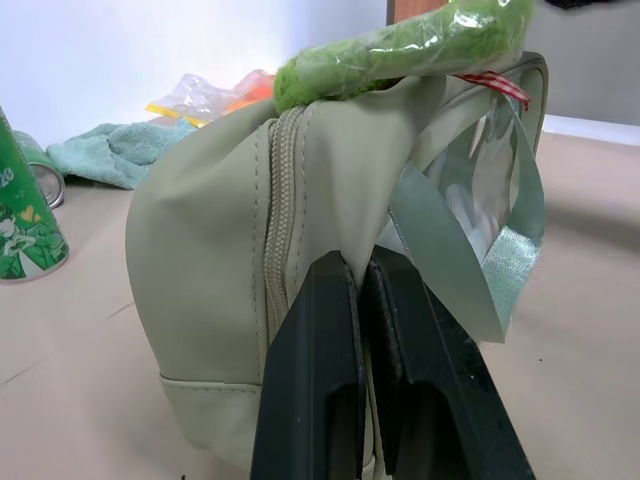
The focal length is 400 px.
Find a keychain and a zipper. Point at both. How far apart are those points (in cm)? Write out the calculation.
Keychain: at (399, 50), depth ≈ 10.0 cm
Zipper: at (281, 219), depth ≈ 10.7 cm
Difference across the image ≈ 5.2 cm
Depth difference = 10.7 - 10.0 = 0.7 cm
Total distance = √(difference across the image² + depth difference²) = √(5.2² + 0.7²) = 5.2 cm
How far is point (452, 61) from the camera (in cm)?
9.9
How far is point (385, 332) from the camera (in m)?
0.068
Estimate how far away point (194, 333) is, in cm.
12.3
